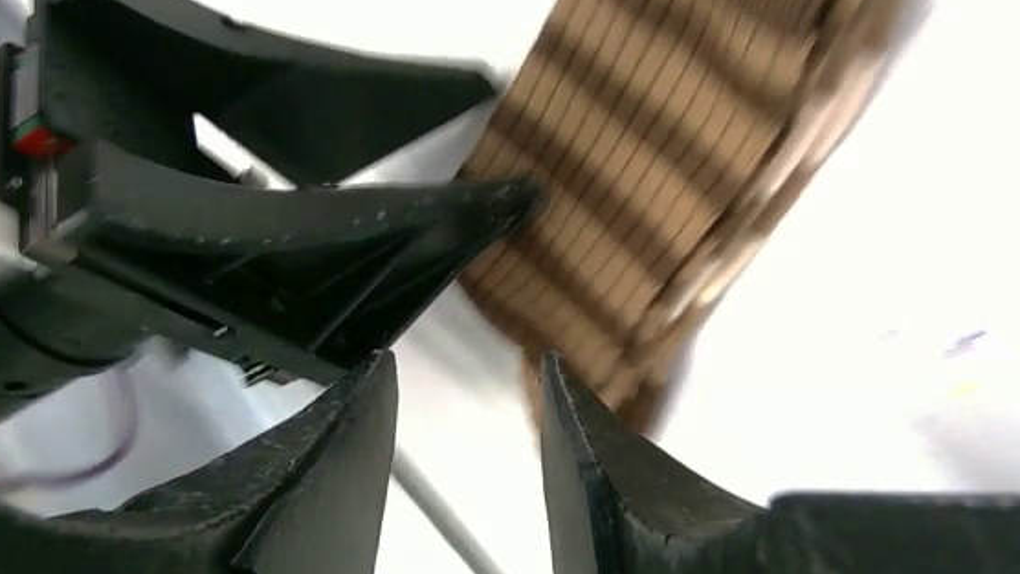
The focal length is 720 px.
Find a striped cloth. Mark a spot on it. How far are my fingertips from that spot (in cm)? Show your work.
Where the fingertips would meet: pixel (466, 372), depth: about 14.9 cm
Striped cloth: pixel (703, 61), depth: about 18.3 cm
Ahead = object depth - fingertip depth = 18.3 - 14.9 = 3.4 cm
Right of the fingertips: about 5.9 cm
Down from the fingertips: about -7.5 cm
Straight-line distance = sqrt(ahead^2 + right^2 + down^2) = sqrt(3.4^2 + 5.9^2 + (-7.5)^2) = 10.1 cm
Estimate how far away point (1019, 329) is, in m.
0.16
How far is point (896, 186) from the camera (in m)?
0.17
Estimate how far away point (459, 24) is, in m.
0.25
